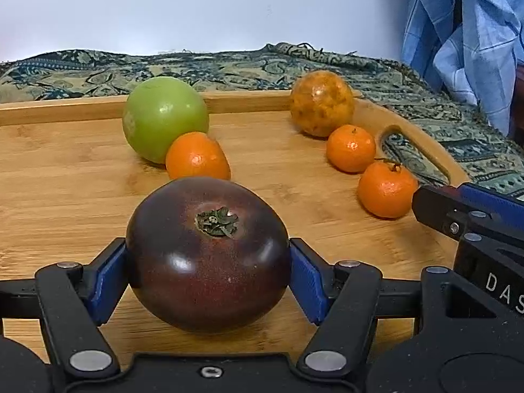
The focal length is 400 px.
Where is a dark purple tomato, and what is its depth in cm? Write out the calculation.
Pixel: (208, 249)
Edges: (128, 254), (289, 254)
Apparent size = 289 − 128 = 161 px
Actual size ≈ 5.6 cm
Depth = focal length × actual size ÷ apparent size = 400 × 5.6 ÷ 161 = 13.9 cm
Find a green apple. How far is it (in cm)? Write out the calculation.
Pixel: (163, 108)
Edges: (127, 141), (196, 90)
Apparent size = √((196 − 127)² + (141 − 90)²) = 86 px
Actual size ≈ 5.7 cm
Depth = focal length × actual size ÷ apparent size = 400 × 5.7 ÷ 86 = 26.5 cm
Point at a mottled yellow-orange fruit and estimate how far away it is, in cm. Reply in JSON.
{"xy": [321, 96], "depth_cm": 30.2}
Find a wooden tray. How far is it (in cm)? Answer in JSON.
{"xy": [46, 181], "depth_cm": 26.0}
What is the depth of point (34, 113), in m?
0.324
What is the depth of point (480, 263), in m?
0.119
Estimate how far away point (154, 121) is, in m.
0.253
